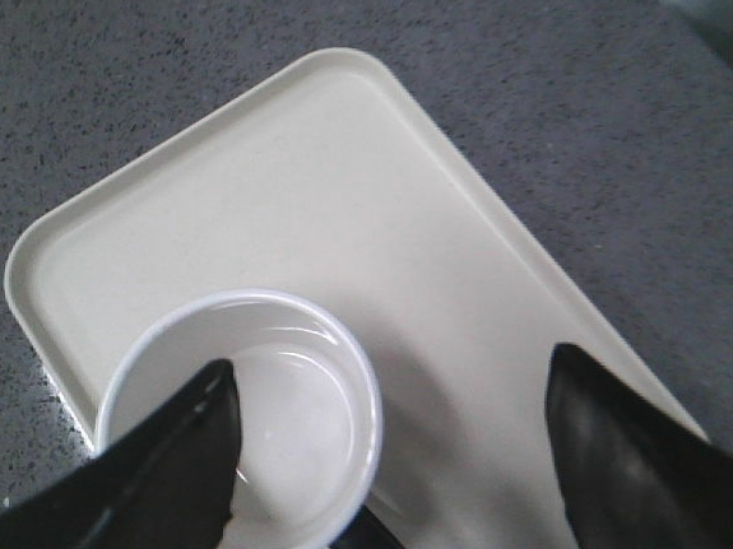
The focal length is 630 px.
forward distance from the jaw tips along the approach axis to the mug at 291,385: 15.4 cm
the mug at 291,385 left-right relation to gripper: left
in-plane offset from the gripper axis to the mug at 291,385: 5.0 cm to the left, then 10.3 cm down
